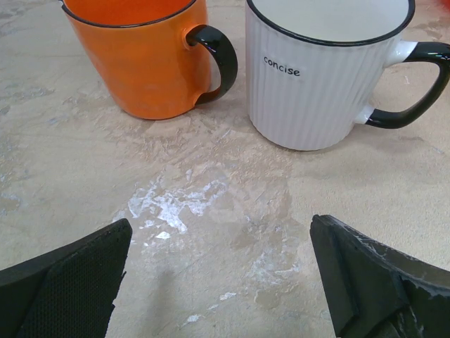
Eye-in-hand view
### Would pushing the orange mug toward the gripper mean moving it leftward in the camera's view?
no

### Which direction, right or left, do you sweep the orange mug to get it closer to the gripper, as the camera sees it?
right

